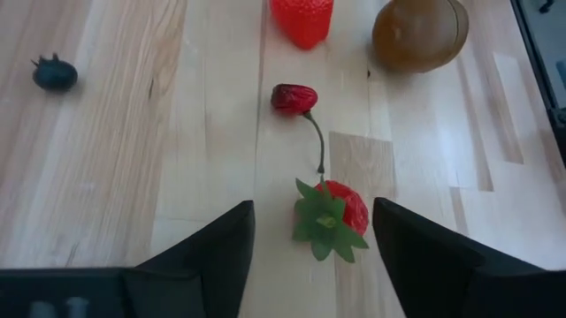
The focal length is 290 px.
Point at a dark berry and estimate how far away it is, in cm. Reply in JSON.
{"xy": [56, 75], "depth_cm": 11.9}
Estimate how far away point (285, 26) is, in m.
0.17
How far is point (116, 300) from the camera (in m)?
0.04
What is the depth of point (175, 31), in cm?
15.6
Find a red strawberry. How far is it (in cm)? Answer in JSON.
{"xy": [302, 16], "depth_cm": 16.4}
